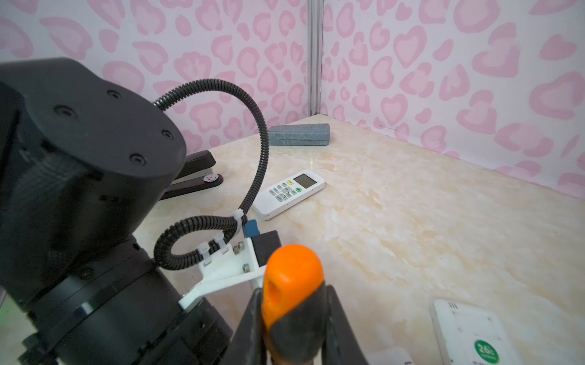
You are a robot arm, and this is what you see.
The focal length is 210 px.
Query: i need the depth for the screwdriver at [292, 277]
Result: Roughly 7.0 centimeters.
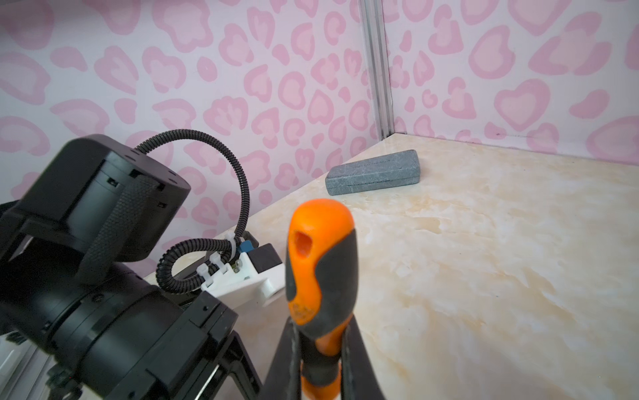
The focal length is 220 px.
Query: i need the depth for the spot at [198, 170]
Result: Roughly 45.4 centimeters.
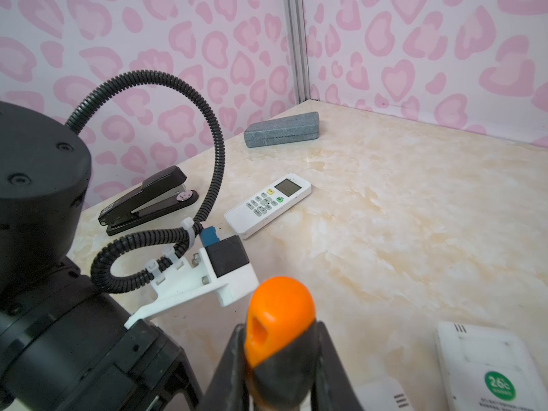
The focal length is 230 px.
Query: i need the depth for the spot at [389, 54]
Result: Roughly 47.4 centimeters.
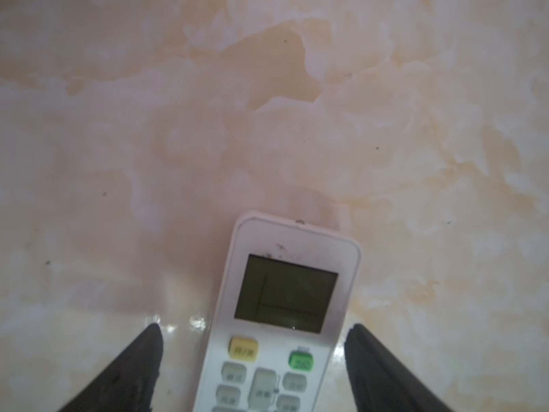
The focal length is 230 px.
Query: i need the depth for the screen remote at [290, 285]
Result: Roughly 9.4 centimeters.
